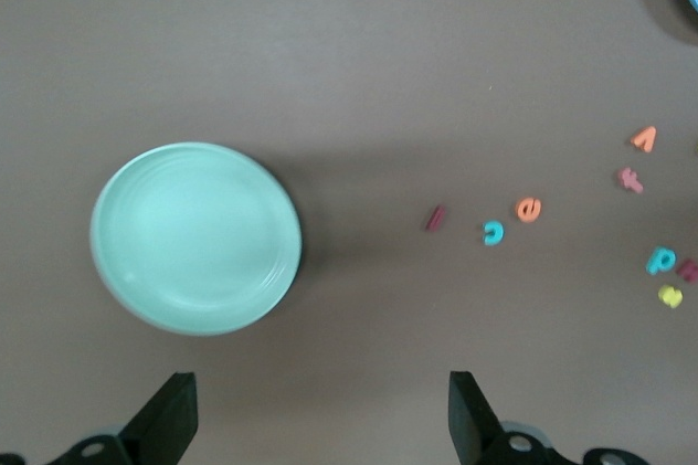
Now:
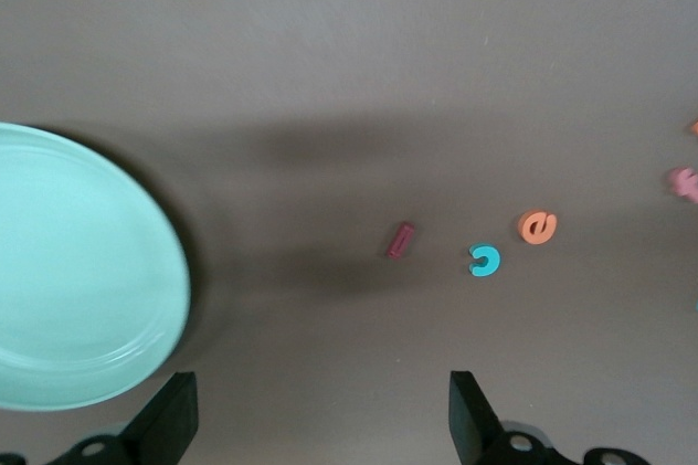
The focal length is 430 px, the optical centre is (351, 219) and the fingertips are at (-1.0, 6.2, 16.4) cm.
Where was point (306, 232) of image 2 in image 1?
[373, 213]
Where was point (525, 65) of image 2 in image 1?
[515, 103]
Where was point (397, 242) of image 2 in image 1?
[433, 220]
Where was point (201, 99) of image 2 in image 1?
[313, 128]
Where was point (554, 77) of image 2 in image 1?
[535, 110]
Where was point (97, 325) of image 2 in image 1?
[233, 278]
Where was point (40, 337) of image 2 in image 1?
[197, 285]
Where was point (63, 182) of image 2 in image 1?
[228, 181]
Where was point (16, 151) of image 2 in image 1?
[197, 161]
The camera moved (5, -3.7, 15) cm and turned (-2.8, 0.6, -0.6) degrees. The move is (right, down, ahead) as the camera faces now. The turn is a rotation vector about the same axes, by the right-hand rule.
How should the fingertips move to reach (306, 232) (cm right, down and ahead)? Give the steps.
Same point in image 1: (373, 213)
Lens distortion: small
Corrected for the turn = (373, 213) rotated by (2.8, -0.6, 0.6) degrees = (369, 192)
Disparity in x = 369 − 306 = 63 px
Pixels from centre = 369 − 351 = 18 px
Depth = (focal length × move right − pixels from centre × move ahead) ÷ disparity = (430 × 5 − 18 × 15) ÷ 63 = (2150 − 270) ÷ 63 = 1880 ÷ 63 = 29.8 cm
Right of the camera = (x − centre x) × depth ÷ focal length = (306 − 351) × 29.8 ÷ 430 = -3.1 cm
Down from the camera = (y − centre y) × depth ÷ focal length = (232 − 219) × 29.8 ÷ 430 = 0.9 cm
Offset = (right, down, depth) − fingertips = (-3.1, 0.9, 29.8) − (-1.0, 6.2, 16.4) = (-2.1, -5.3, 13.4) cm
Between the fingers? no
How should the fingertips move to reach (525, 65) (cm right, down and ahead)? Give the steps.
Same point in image 1: (515, 103)
Lens distortion: small
Corrected for the turn = (515, 103) rotated by (2.8, -0.6, 0.6) degrees = (514, 82)
Disparity in y = 82 − 65 = 17 px
Pixels from centre = 82 − 219 = -137 px
Depth = (focal length × move down − pixels from centre × move ahead) ÷ disparity = (430 × (-3.7) − (-137) × 15) ÷ 17 = (-1591 − (-2055)) ÷ 17 = 464 ÷ 17 = 27.3 cm
Right of the camera = (x − centre x) × depth ÷ focal length = (525 − 351) × 27.3 ÷ 430 = 11.0 cm
Down from the camera = (y − centre y) × depth ÷ focal length = (65 − 219) × 27.3 ÷ 430 = -9.8 cm
Offset = (right, down, depth) − fingertips = (11.0, -9.8, 27.3) − (-1.0, 6.2, 16.4) = (12.0, -16.0, 10.9) cm
Between the fingers? no
